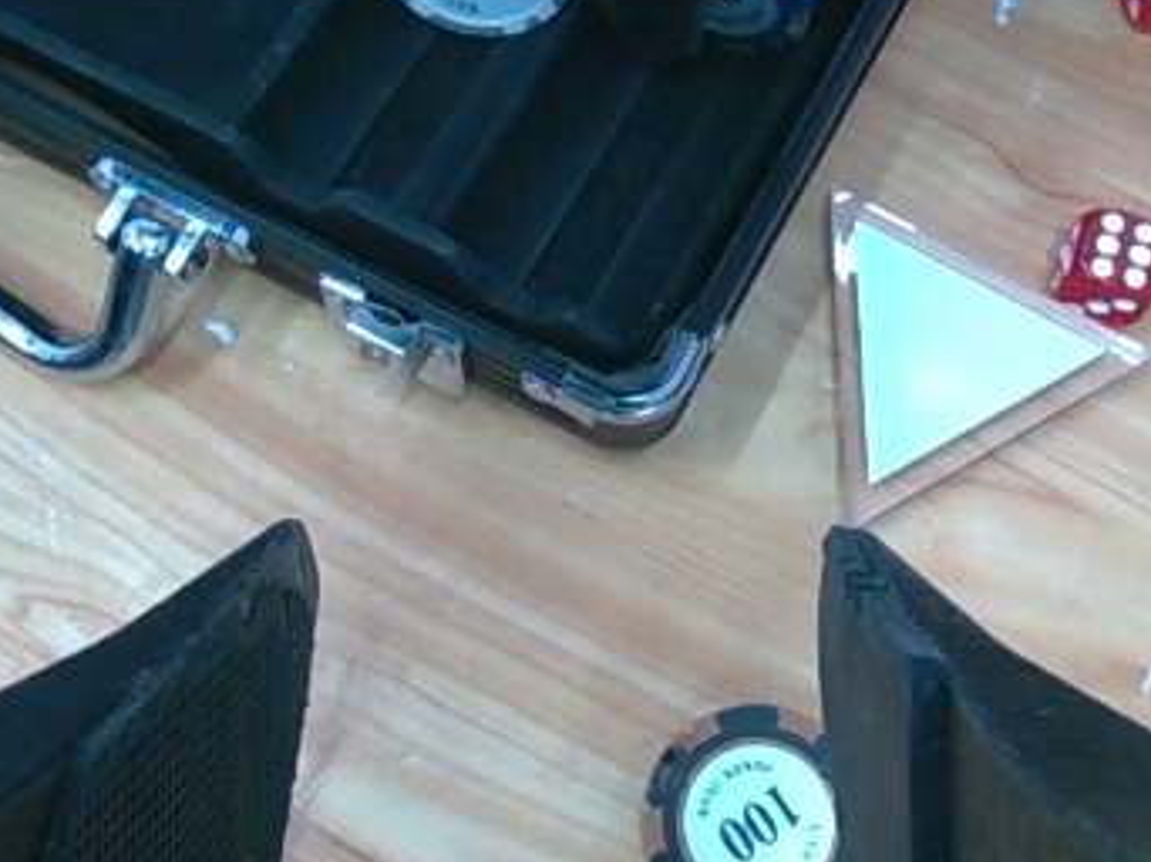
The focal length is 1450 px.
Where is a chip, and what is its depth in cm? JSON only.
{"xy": [735, 789], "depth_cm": 25.1}
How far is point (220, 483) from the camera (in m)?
0.274
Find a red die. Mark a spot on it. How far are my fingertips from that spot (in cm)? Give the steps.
Where the fingertips would meet: at (572, 566), depth ≈ 14.9 cm
Red die: at (1112, 250), depth ≈ 27.8 cm
Forward = object depth - fingertip depth = 27.8 - 14.9 = 12.9 cm
Right of the fingertips ≈ 9.9 cm
Down from the fingertips ≈ -4.3 cm
Total distance = √(forward² + right² + down²) = √(12.9² + 9.9² + (-4.3)²) = 16.8 cm
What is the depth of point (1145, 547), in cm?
27.5
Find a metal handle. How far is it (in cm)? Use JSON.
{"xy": [163, 240], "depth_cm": 25.8}
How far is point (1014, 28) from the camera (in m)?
0.316
